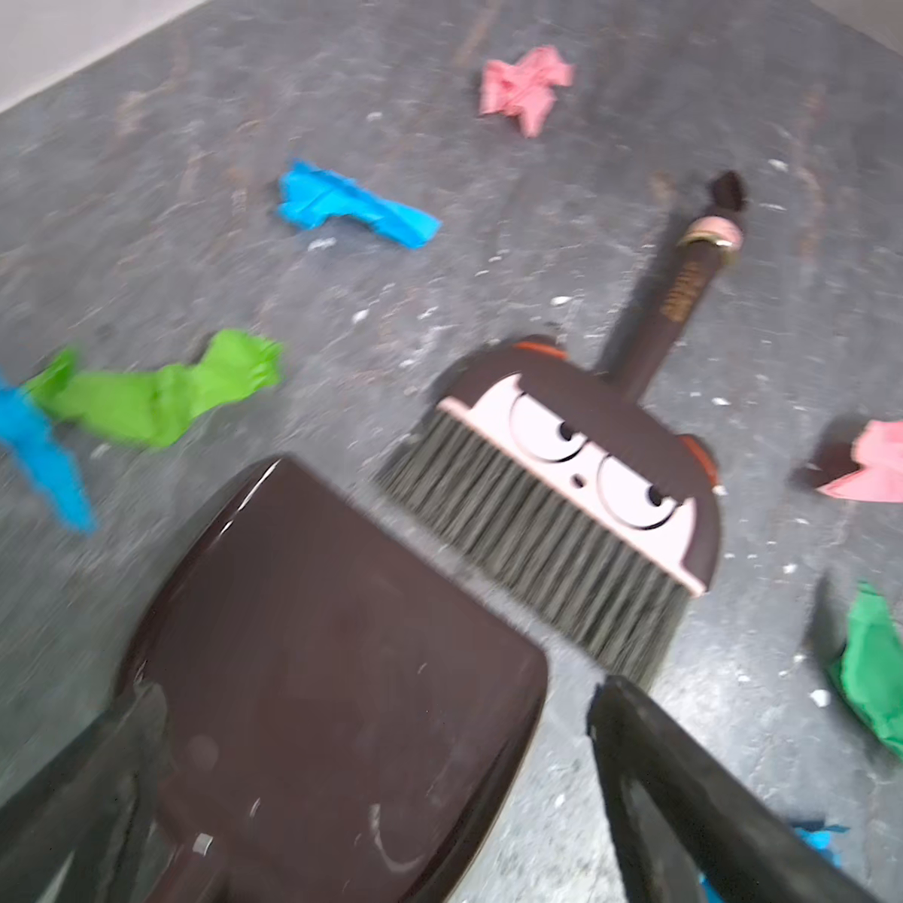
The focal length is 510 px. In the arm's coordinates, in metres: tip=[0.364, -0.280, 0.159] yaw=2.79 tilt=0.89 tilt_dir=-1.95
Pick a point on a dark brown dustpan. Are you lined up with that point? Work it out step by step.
Dark brown dustpan: at (357, 694)
Where the gripper would land if it went straight down: (365, 691)
Offset right in the image ≈ -0.004 m
Offset up in the image ≈ -0.001 m
Image right, in the arm's axes = (cos(yaw), sin(yaw)) = (cos(2.79), sin(2.79)) = (-0.939, 0.344)
Image up, in the arm's axes = (-sin(yaw), cos(yaw)) = (-0.344, -0.939)
Move = offset right × image right + offset up × image up = -0.004 × (-0.939, 0.344) + (-0.001) × (-0.344, -0.939) = (0.004, 0.000) m
Target = tip + move = (0.364, -0.280) + (0.004, 0.000) = (0.368, -0.280) m
Distance to move = √(0.004² + 0.000²) = 0.004 m
Lined up (within 0.02 m)? 0.004 < 0.02, so yes
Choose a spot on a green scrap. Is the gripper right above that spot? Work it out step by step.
Green scrap: at (141, 408)
Where the gripper would land if it went straight down: (365, 691)
Offset right in the image ≈ -0.114 m
Offset up in the image ≈ 0.121 m
Image right, in the arm's axes = (cos(yaw), sin(yaw)) = (cos(2.79), sin(2.79)) = (-0.939, 0.344)
Image up, in the arm's axes = (-sin(yaw), cos(yaw)) = (-0.344, -0.939)
Move = offset right × image right + offset up × image up = -0.114 × (-0.939, 0.344) + 0.121 × (-0.344, -0.939) = (0.065, -0.153) m
Target = tip + move = (0.364, -0.280) + (0.065, -0.153) = (0.429, -0.433) m
Distance to move = √(0.065² + (-0.153)²) = 0.166 m
Lined up (within 0.02 m)? 0.166 ≥ 0.02, so no
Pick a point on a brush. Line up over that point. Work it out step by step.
Brush: at (538, 472)
Where the gripper would land if it went straight down: (365, 691)
Offset right in the image ≈ 0.087 m
Offset up in the image ≈ 0.093 m
Image right, in the arm's axes = (cos(yaw), sin(yaw)) = (cos(2.79), sin(2.79)) = (-0.939, 0.344)
Image up, in the arm's axes = (-sin(yaw), cos(yaw)) = (-0.344, -0.939)
Move = offset right × image right + offset up × image up = 0.087 × (-0.939, 0.344) + 0.093 × (-0.344, -0.939) = (-0.114, -0.057) m
Target = tip + move = (0.364, -0.280) + (-0.114, -0.057) = (0.250, -0.337) m
Distance to move = √((-0.114)² + (-0.057)²) = 0.127 m
Lined up already (within 0.02 m)? 0.127 ≥ 0.02, so no
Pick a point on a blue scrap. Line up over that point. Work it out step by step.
Blue scrap: at (317, 193)
Where the gripper would land if it went straight down: (365, 691)
Offset right in the image ≈ -0.030 m
Offset up in the image ≈ 0.249 m
Image right, in the arm's axes = (cos(yaw), sin(yaw)) = (cos(2.79), sin(2.79)) = (-0.939, 0.344)
Image up, in the arm's axes = (-sin(yaw), cos(yaw)) = (-0.344, -0.939)
Move = offset right × image right + offset up × image up = -0.030 × (-0.939, 0.344) + 0.249 × (-0.344, -0.939) = (-0.057, -0.244) m
Target = tip + move = (0.364, -0.280) + (-0.057, -0.244) = (0.307, -0.524) m
Distance to move = √((-0.057)² + (-0.244)²) = 0.251 m
Lined up already (within 0.02 m)? 0.251 ≥ 0.02, so no
